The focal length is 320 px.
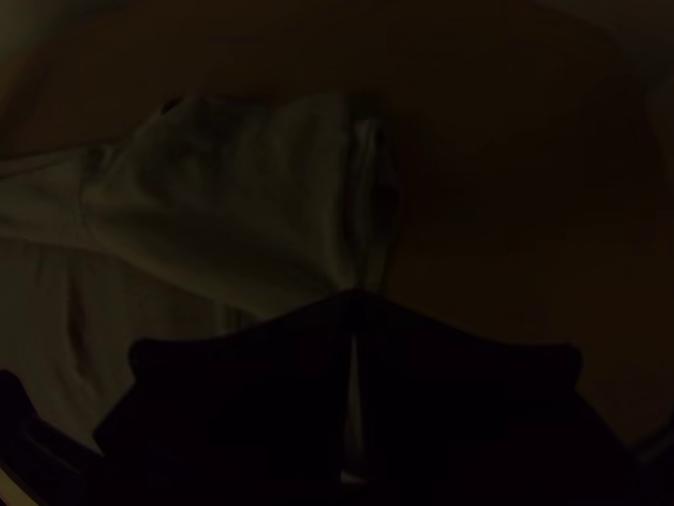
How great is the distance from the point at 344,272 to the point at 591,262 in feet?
0.606

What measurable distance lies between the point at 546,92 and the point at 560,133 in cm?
4.1

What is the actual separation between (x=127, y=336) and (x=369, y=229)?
0.174 metres

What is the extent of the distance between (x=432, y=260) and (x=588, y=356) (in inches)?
5.76

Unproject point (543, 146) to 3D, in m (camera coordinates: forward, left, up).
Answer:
(0.197, -0.156, 0.076)

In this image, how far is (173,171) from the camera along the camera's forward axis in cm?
15.5

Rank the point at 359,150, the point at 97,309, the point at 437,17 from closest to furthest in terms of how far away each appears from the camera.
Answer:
the point at 359,150
the point at 97,309
the point at 437,17

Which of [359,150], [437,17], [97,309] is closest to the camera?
[359,150]

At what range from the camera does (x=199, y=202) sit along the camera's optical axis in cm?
15.5

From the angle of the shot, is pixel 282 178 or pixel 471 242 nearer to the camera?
pixel 282 178

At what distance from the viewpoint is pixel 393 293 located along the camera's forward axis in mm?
181

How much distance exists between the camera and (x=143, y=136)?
0.534 ft

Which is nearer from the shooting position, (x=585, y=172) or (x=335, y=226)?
(x=335, y=226)

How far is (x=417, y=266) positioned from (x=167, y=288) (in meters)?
0.149

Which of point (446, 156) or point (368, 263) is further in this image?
point (446, 156)

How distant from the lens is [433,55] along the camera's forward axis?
0.690 feet

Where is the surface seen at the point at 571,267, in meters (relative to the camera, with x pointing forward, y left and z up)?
(0.183, -0.164, -0.015)

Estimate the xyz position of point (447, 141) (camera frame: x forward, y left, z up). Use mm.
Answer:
(198, -75, 74)

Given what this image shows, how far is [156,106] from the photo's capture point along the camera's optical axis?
0.208 m

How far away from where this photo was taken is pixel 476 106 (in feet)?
0.665

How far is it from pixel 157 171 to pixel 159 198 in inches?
0.62

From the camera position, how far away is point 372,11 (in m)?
0.219

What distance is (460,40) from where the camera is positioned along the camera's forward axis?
21.3 cm
